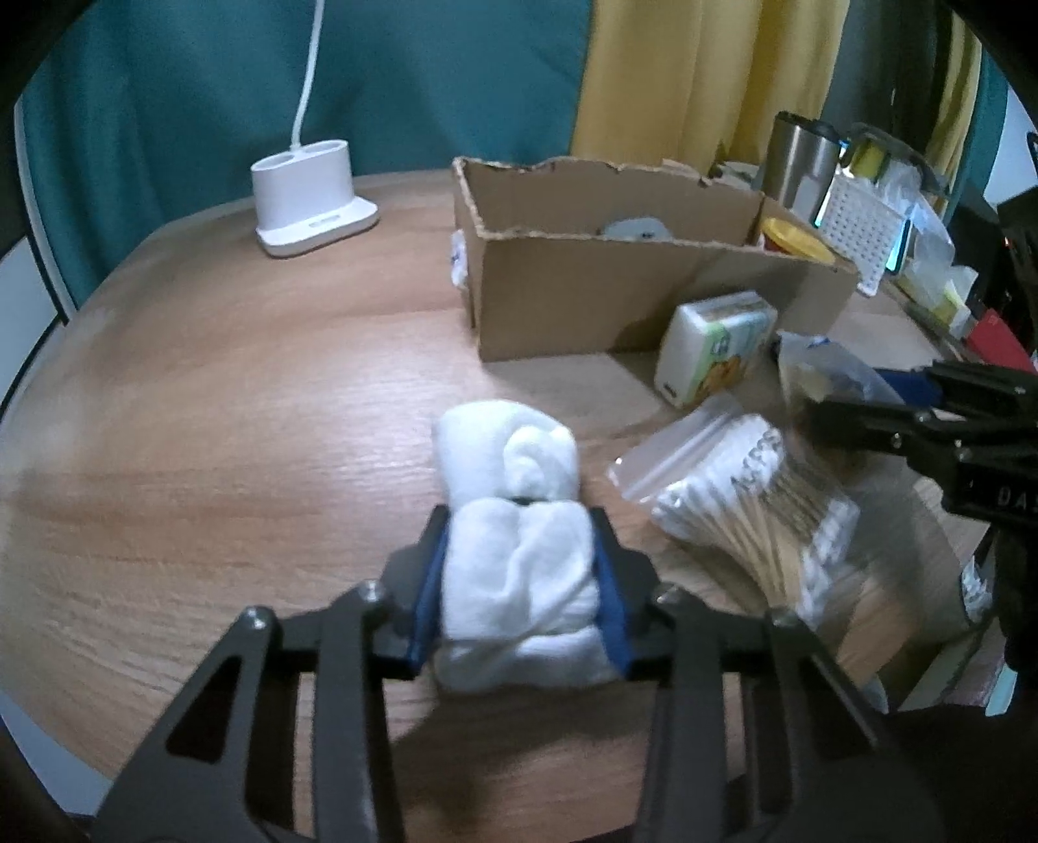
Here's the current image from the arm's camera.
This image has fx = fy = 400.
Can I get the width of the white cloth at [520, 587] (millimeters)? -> Roughly 38 mm
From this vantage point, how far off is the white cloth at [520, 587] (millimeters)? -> Roughly 88 mm
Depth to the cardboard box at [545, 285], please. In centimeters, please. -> Roughly 15.7 cm
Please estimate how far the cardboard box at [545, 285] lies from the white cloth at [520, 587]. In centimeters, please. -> Roughly 11.8 cm
